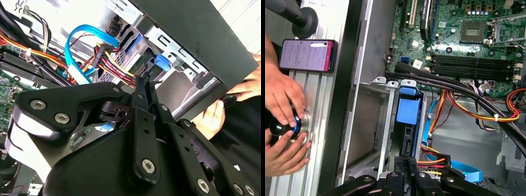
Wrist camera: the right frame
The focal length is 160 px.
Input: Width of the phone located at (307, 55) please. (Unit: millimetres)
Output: 79 mm
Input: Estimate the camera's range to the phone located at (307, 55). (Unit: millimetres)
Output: 395 mm
